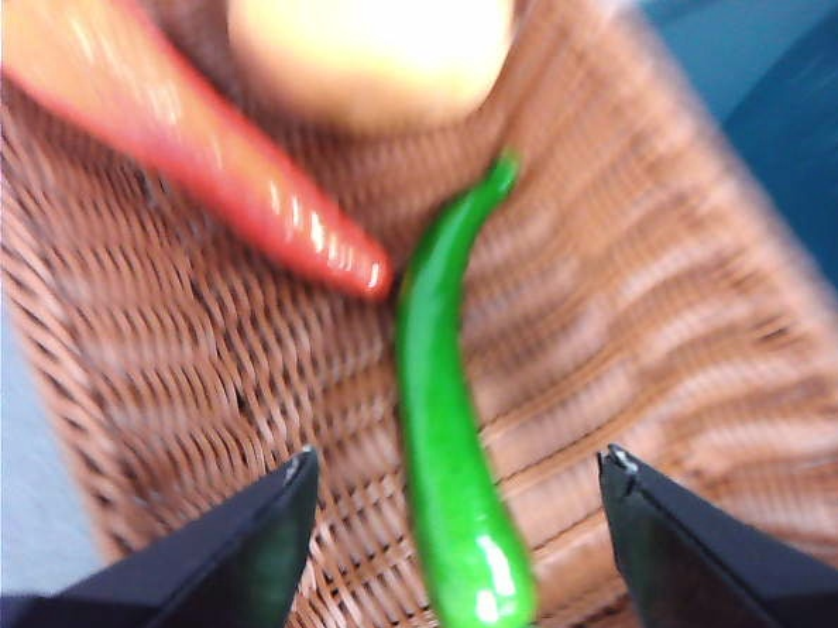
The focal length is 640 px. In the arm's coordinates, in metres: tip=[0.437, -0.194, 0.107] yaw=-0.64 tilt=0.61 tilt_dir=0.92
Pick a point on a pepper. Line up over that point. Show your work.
Pepper: pixel (92, 59)
Going straight down, the gripper lands at: (462, 480)
Error right in the picture ≈ -0.104 m
Error up in the picture ≈ 0.116 m
Picture right, in the arm's axes = (cos(yaw), sin(yaw)) = (cos(-0.64), sin(-0.64)) = (0.802, -0.597)
Picture up, in the arm's axes = (-sin(yaw), cos(yaw)) = (0.597, 0.802)
Move = error right * picture right + error up * picture up = -0.104 * (0.802, -0.597) + 0.116 * (0.597, 0.802) = (-0.014, 0.155) m
New position = tip + move = (0.437, -0.194) + (-0.014, 0.155) = (0.423, -0.039) m
Distance to move = sqrt((-0.014)^2 + 0.155^2) = 0.156 m
Lined up before moving (within 0.02 m)? 0.156 >= 0.02, so no
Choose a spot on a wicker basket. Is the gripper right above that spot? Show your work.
Wicker basket: pixel (644, 311)
Going straight down, the gripper lands at: (462, 480)
Error right in the picture ≈ 0.061 m
Error up in the picture ≈ 0.055 m
Picture right, in the arm's axes = (cos(yaw), sin(yaw)) = (cos(-0.64), sin(-0.64)) = (0.802, -0.597)
Picture up, in the arm's axes = (-sin(yaw), cos(yaw)) = (0.597, 0.802)
Move = error right * picture right + error up * picture up = 0.061 * (0.802, -0.597) + 0.055 * (0.597, 0.802) = (0.082, 0.008) m
New position = tip + move = (0.437, -0.194) + (0.082, 0.008) = (0.519, -0.186) m
Distance to move = sqrt(0.082^2 + 0.008^2) = 0.082 m
Lined up (within 0.02 m)? 0.082 >= 0.02, so no
